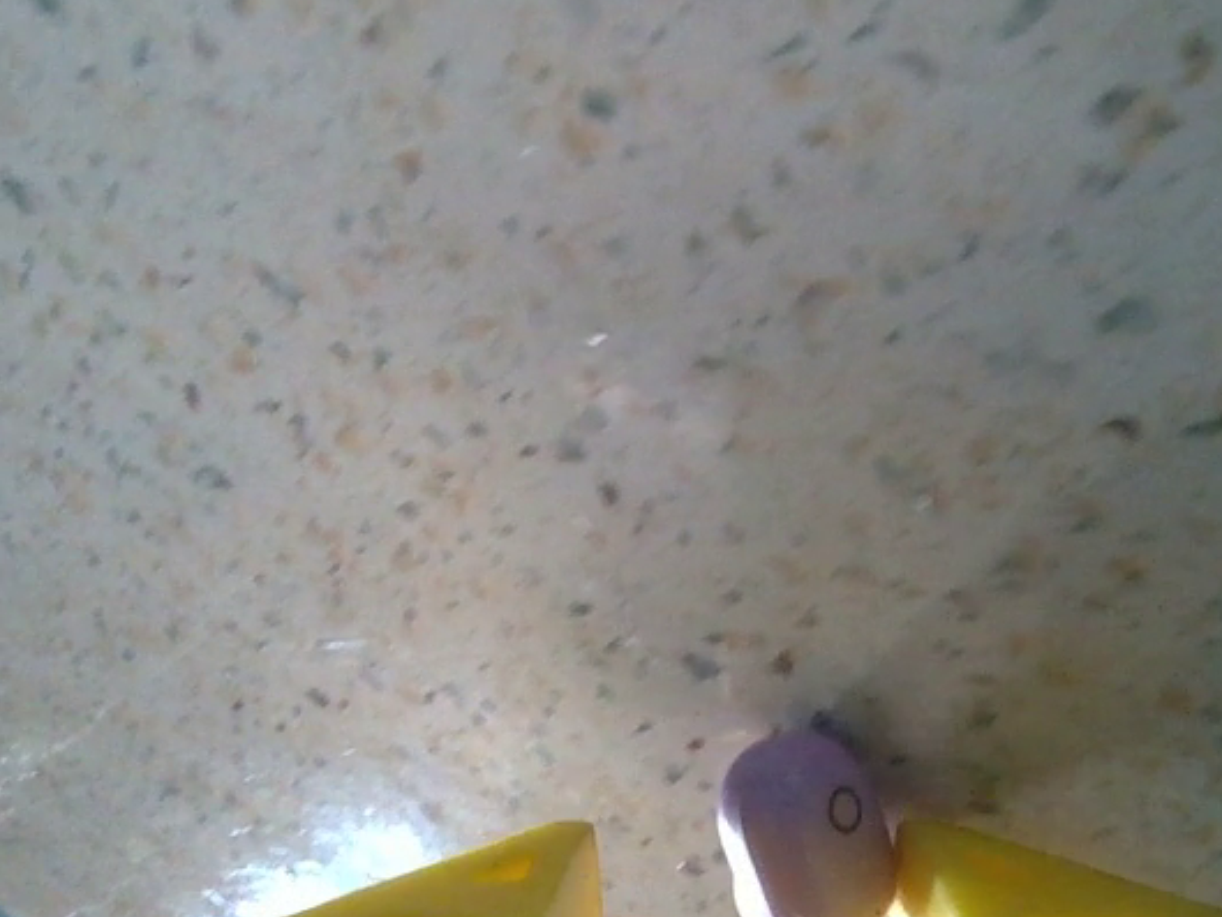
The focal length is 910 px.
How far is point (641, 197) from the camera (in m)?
0.072
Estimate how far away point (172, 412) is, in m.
0.114
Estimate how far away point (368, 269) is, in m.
0.088
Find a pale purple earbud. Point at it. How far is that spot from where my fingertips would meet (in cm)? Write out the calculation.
Where the fingertips would meet: pixel (744, 867), depth ≈ 9.3 cm
Pale purple earbud: pixel (802, 823), depth ≈ 8.5 cm
Forward = object depth - fingertip depth = 8.5 - 9.3 = -0.8 cm
Right of the fingertips ≈ 0.5 cm
Down from the fingertips ≈ -0.7 cm
Distance = sqrt(forward^2 + right^2 + down^2) = sqrt((-0.8)^2 + 0.5^2 + (-0.7)^2) = 1.2 cm
